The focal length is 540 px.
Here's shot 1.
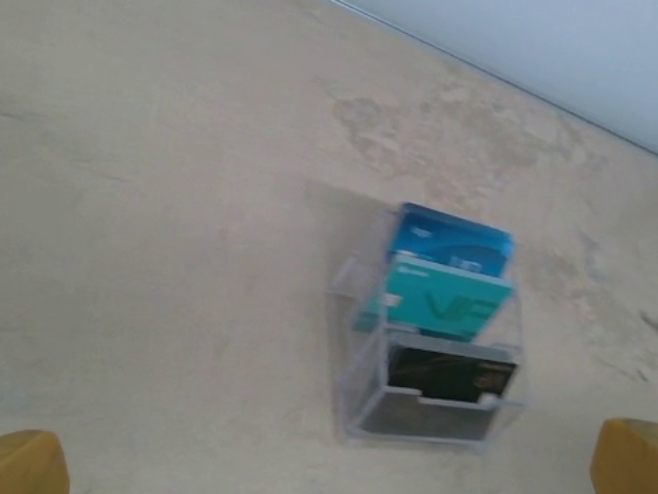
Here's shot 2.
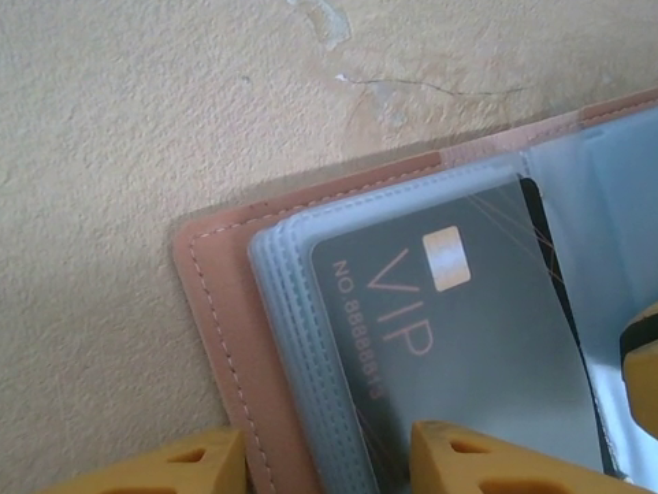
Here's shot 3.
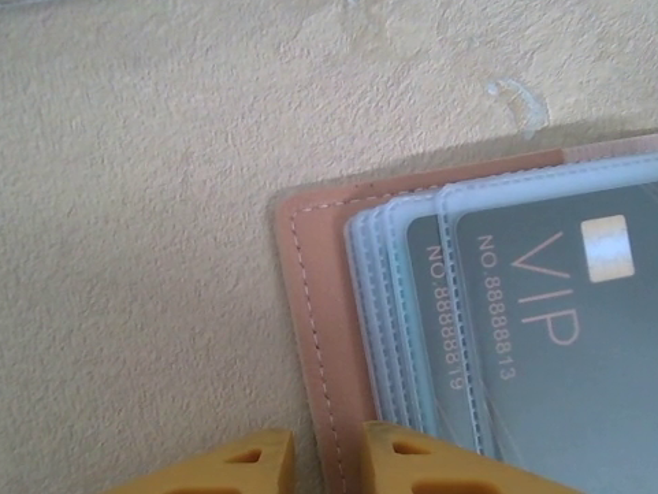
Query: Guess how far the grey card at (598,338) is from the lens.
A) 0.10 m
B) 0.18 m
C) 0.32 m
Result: A
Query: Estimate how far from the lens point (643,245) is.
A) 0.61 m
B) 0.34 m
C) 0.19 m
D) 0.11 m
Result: D
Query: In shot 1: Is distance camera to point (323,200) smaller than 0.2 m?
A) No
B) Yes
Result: A
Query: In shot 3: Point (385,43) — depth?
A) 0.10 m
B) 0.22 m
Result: A
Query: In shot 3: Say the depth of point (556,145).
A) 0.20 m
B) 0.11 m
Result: B
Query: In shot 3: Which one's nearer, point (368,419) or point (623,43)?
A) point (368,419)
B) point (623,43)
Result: A
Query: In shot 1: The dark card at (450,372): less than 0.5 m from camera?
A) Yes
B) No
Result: A
